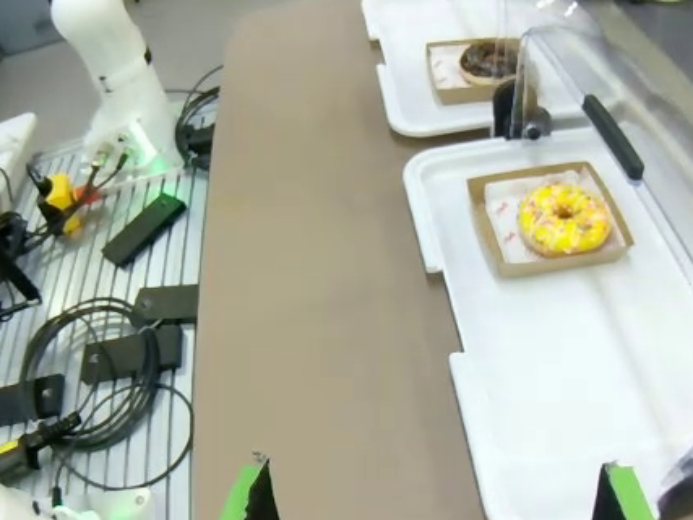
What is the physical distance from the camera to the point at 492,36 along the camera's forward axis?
0.876 m

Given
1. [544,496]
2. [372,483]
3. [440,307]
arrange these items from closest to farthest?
1. [544,496]
2. [372,483]
3. [440,307]

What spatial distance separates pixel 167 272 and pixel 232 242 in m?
0.245

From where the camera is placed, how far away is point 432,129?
709 millimetres

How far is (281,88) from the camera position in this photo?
0.880 m

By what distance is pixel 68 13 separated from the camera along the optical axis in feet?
2.605

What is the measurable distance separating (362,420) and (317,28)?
2.475 ft

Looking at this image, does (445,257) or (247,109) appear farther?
(247,109)

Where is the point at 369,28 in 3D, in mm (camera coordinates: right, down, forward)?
(30, -376, 909)

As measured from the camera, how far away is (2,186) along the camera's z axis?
1.040 meters

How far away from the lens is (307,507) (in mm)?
453

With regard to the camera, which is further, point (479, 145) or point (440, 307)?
point (479, 145)

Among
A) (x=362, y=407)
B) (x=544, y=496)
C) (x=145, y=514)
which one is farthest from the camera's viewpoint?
(x=145, y=514)

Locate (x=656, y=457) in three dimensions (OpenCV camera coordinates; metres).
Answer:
(0.251, 0.158, 0.413)

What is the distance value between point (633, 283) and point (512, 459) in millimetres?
221

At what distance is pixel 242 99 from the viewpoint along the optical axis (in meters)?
0.881

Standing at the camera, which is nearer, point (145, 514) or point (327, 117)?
point (145, 514)

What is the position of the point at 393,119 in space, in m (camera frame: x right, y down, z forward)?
(0.057, -0.179, 0.733)

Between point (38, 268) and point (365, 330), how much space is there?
68.4 centimetres

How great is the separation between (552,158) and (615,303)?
0.200m

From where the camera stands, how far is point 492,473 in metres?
0.420

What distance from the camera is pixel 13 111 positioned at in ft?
10.232

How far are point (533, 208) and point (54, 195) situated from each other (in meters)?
0.790
